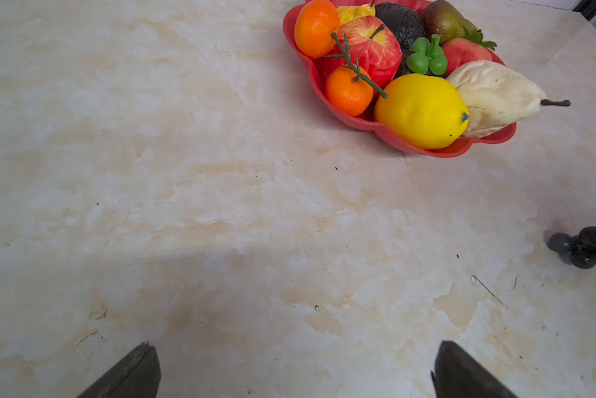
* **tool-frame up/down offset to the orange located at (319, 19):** 0.101 m up
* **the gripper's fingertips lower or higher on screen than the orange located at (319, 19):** lower
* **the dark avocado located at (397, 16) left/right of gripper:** right
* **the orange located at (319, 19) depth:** 0.245 m
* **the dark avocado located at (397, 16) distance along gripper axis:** 0.314 m
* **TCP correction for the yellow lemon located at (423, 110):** 0.106 m right and 0.040 m up
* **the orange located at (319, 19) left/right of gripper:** right
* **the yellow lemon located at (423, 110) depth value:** 0.236 m
